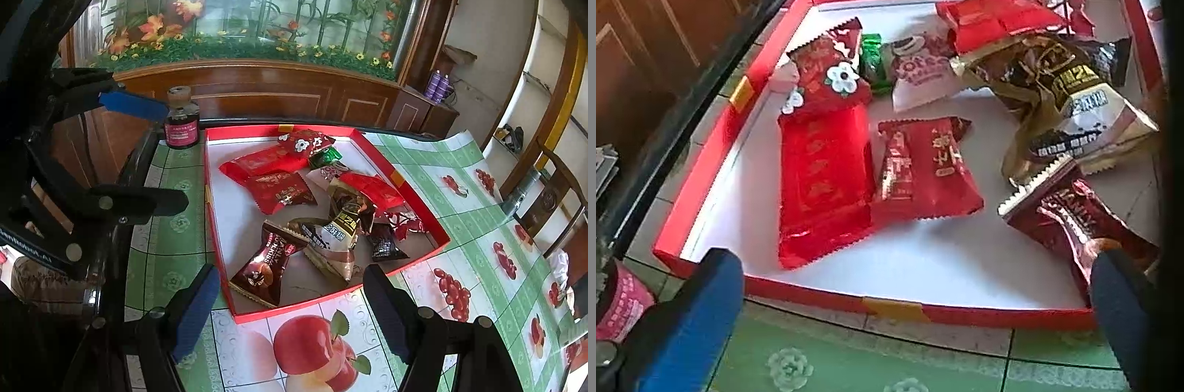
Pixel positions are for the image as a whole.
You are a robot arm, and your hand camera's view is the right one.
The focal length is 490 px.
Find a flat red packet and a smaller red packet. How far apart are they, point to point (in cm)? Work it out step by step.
Flat red packet: at (824, 189), depth ≈ 24.6 cm
Smaller red packet: at (924, 169), depth ≈ 24.0 cm
Difference across the image ≈ 5.2 cm
Depth difference = 24.6 - 24.0 = 0.6 cm
Straight-line distance = √(difference across the image² + depth difference²) = √(5.2² + 0.6²) = 5.2 cm
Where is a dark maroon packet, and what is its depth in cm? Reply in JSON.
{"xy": [1079, 225], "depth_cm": 20.6}
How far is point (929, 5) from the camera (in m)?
0.376
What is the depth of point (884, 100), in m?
0.302
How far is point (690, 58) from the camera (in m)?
1.219
